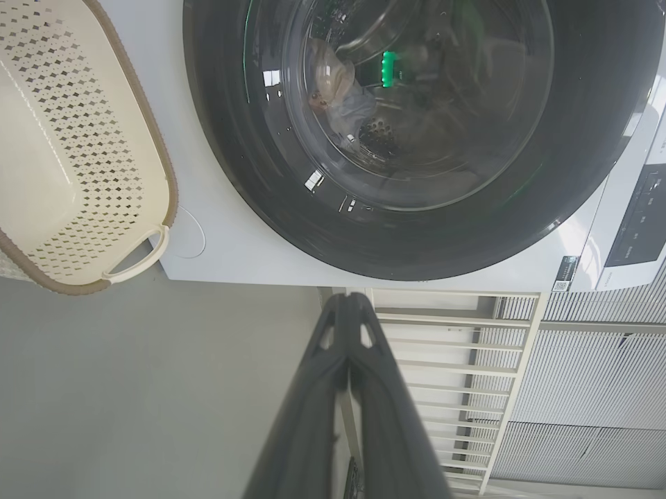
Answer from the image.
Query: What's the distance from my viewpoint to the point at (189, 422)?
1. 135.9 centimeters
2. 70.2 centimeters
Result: 2. 70.2 centimeters
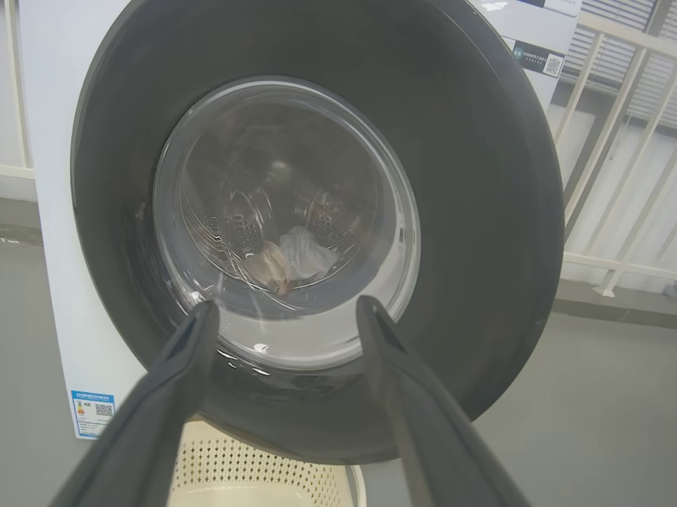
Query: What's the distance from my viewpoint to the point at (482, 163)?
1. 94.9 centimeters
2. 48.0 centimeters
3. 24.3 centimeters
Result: 3. 24.3 centimeters
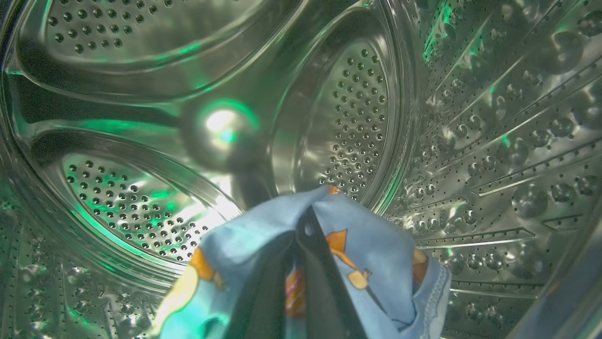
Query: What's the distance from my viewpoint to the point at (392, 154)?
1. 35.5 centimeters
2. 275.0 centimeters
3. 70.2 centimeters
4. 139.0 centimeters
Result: 1. 35.5 centimeters
